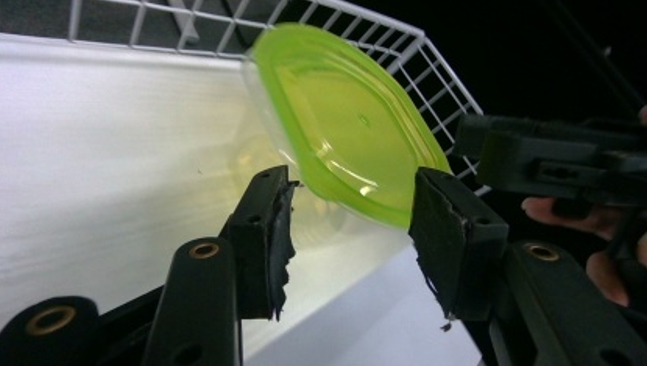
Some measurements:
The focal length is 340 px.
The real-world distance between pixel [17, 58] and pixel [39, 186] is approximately 0.056 m.
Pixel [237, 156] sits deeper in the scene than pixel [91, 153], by 0.045 m.
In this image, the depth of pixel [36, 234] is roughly 0.105 m.
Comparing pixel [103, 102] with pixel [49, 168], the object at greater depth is pixel [103, 102].
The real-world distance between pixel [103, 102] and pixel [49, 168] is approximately 0.039 m.
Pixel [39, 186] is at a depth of 0.112 m.
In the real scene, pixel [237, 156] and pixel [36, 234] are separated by 0.087 m, point to point.
